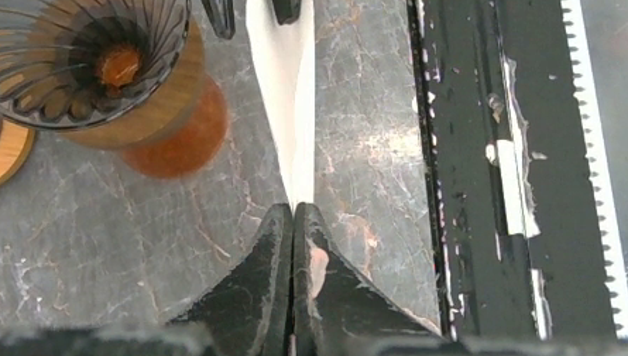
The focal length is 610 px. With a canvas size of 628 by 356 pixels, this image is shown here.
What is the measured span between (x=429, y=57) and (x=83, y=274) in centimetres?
30.6

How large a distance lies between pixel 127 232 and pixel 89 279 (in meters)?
0.042

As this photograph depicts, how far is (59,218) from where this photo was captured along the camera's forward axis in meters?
0.451

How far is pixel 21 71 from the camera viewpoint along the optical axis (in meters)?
0.288

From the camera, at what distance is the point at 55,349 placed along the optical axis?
34mm

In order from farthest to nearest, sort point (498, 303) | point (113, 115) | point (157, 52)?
point (498, 303) → point (157, 52) → point (113, 115)

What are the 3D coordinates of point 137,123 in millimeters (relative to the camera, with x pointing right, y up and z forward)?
(-92, 28, 314)

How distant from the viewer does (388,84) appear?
46.8 cm

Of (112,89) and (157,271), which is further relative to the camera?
(157,271)

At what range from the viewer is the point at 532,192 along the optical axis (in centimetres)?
45.0

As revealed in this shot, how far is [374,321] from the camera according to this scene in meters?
0.081

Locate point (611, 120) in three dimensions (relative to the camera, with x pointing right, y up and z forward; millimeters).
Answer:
(224, 43, 460)

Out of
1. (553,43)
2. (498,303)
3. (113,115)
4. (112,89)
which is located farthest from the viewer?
(553,43)

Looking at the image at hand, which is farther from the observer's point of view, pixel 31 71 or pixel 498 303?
pixel 498 303

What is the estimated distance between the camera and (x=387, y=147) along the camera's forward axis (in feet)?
1.509

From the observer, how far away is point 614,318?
436 mm

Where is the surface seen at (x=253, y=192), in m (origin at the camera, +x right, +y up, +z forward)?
(-0.045, -0.011, 0.454)

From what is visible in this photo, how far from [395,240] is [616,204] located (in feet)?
0.534

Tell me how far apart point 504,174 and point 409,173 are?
6.9 cm

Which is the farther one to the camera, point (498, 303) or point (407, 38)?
point (407, 38)

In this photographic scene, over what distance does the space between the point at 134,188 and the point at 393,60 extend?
0.721ft

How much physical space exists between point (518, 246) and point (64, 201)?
1.101ft

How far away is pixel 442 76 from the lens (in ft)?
1.539
